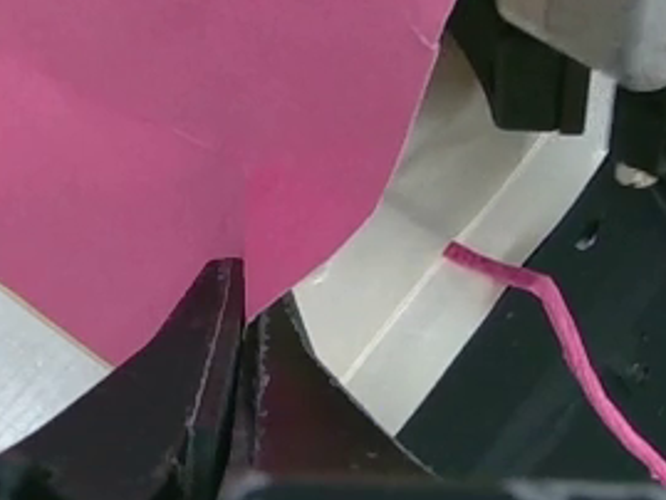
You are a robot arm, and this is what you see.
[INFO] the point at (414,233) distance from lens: 402 mm
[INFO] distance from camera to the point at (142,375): 100 mm
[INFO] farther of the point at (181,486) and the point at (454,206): the point at (454,206)
